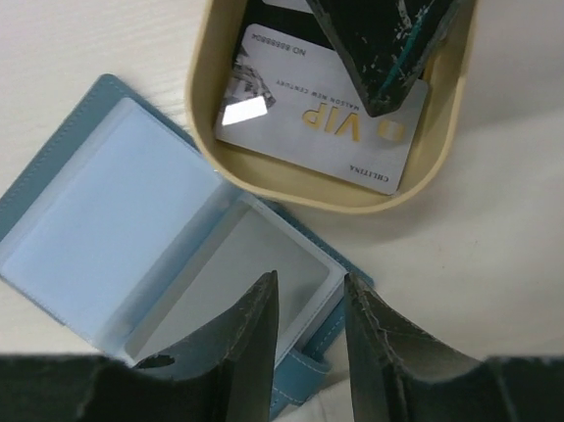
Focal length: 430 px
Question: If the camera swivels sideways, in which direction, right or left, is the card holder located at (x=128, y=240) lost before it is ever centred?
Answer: right

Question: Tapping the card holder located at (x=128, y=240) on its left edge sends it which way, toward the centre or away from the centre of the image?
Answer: toward the centre

